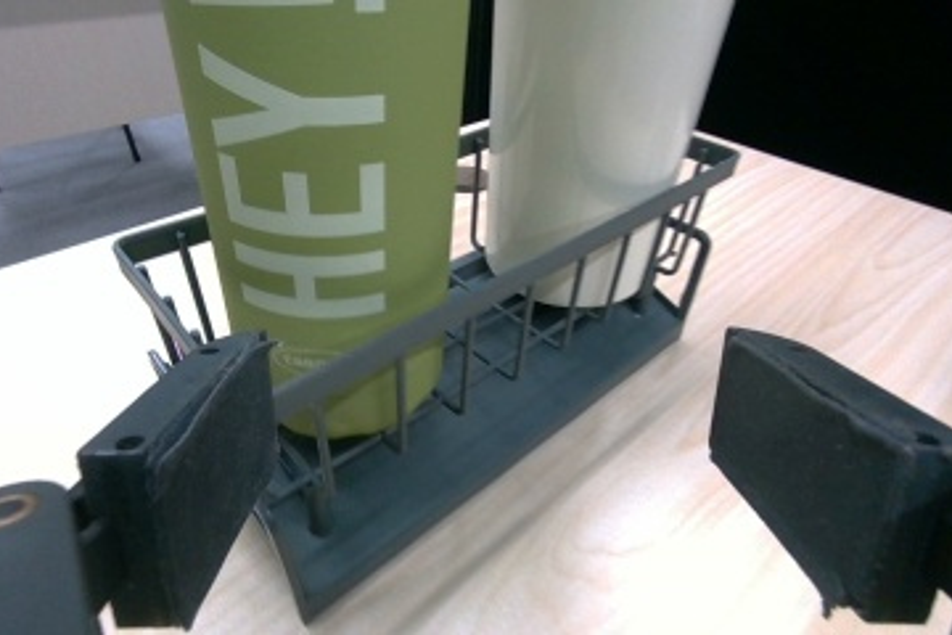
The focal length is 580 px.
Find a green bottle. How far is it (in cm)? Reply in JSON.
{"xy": [318, 80], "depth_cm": 11.7}
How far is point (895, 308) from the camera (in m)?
0.337
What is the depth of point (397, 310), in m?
0.159
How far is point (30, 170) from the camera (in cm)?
197.7
